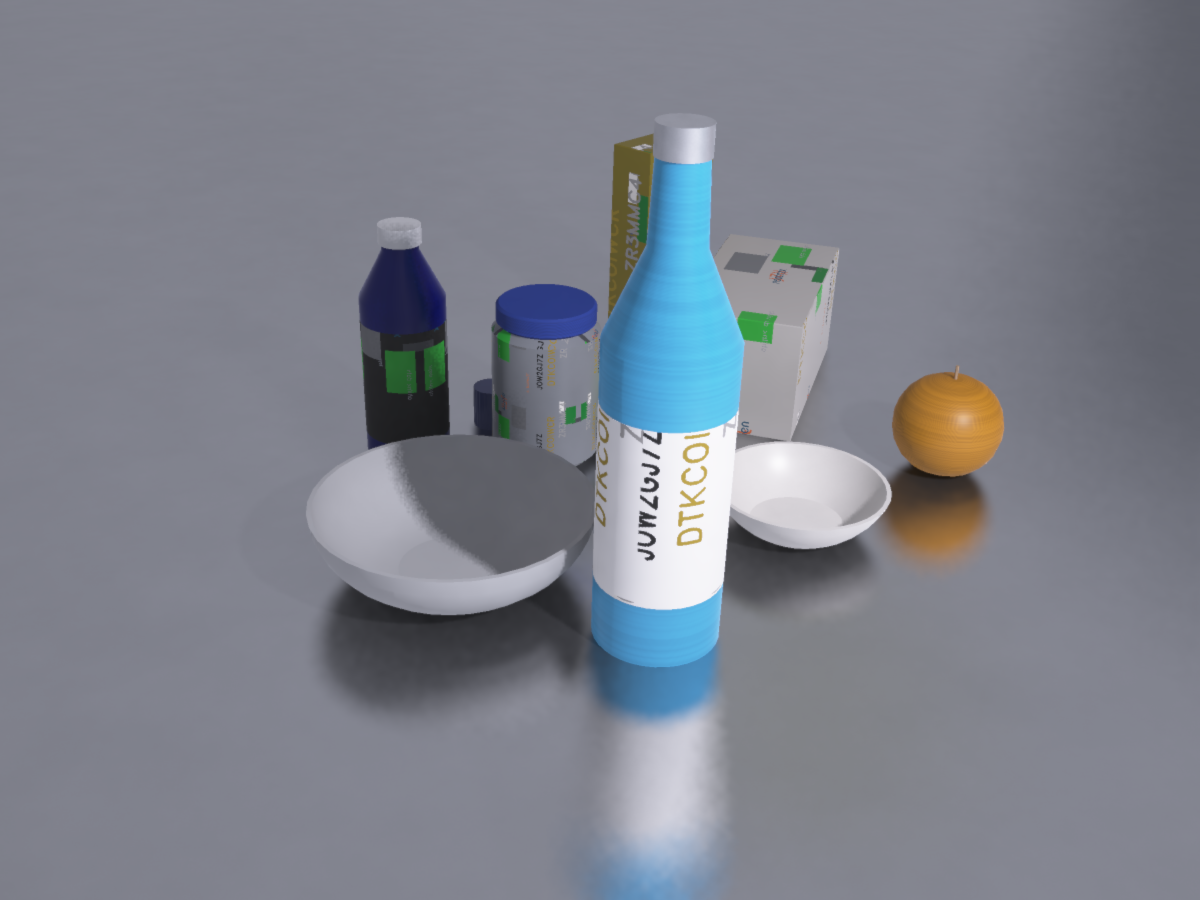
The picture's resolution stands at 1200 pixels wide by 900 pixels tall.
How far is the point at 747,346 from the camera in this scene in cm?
95.7

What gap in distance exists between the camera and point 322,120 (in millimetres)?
1791

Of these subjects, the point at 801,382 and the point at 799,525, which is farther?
the point at 801,382

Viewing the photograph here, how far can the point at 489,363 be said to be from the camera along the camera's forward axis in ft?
3.587

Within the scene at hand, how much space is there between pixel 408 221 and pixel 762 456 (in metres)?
0.295

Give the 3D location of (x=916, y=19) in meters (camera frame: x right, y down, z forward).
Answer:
(0.650, -0.885, 2.652)

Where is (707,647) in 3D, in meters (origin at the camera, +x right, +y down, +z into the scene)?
(0.062, 0.114, 0.744)

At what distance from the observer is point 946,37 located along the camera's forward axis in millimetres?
2484

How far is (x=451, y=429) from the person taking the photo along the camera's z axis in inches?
38.76

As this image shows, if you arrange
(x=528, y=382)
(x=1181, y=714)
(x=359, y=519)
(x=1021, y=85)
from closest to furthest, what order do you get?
(x=1181, y=714)
(x=359, y=519)
(x=528, y=382)
(x=1021, y=85)

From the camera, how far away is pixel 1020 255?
4.517ft

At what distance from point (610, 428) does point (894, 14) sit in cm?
229.2

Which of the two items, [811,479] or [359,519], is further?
[811,479]

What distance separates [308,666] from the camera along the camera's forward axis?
0.725m

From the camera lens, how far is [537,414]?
0.902 metres

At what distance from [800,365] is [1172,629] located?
31.9cm

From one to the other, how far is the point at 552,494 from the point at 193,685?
0.256m
